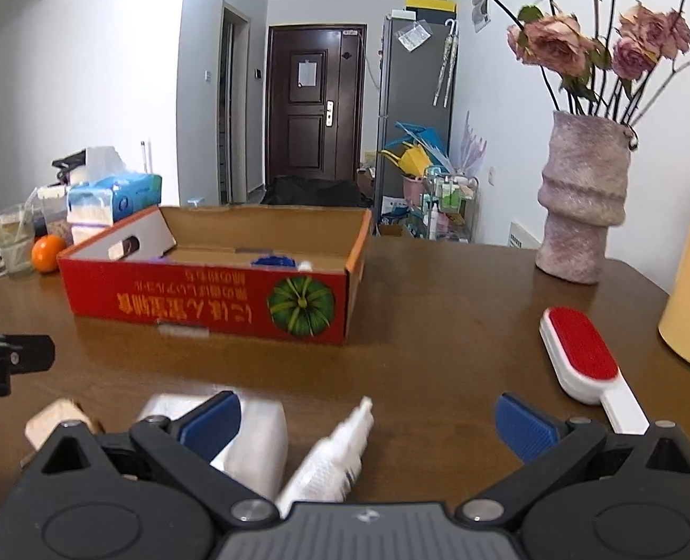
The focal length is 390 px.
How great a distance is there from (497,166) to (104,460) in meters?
1.884

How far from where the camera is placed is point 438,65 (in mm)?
2634

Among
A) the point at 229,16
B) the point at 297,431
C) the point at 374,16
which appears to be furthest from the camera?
the point at 374,16

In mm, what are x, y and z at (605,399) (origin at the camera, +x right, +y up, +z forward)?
(200, -90, 245)

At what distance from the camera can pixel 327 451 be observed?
0.651 feet

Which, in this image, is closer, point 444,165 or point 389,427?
point 389,427

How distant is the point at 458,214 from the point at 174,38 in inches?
90.95

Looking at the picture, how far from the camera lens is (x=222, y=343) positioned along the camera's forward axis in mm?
345

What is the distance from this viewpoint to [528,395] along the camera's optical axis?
0.924 ft

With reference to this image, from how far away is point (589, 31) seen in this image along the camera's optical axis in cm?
78.4

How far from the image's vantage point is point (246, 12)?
3.408 m

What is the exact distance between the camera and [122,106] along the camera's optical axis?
2.422 meters

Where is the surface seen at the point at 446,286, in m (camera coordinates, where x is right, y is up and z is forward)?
(0.124, -0.007, 0.472)

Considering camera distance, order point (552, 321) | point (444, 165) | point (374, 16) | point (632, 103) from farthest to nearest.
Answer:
1. point (374, 16)
2. point (444, 165)
3. point (632, 103)
4. point (552, 321)

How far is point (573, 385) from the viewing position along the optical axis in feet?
0.869

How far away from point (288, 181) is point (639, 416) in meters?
1.792

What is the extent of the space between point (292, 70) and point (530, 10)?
4.592 m

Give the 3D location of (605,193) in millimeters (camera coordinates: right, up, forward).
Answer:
(343, 121, 432)

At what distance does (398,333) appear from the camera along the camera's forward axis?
1.211 feet

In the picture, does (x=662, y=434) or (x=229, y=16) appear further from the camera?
(x=229, y=16)

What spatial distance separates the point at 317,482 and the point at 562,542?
0.159 m

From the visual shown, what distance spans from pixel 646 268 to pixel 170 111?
9.437 ft

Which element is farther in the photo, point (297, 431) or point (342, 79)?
point (342, 79)
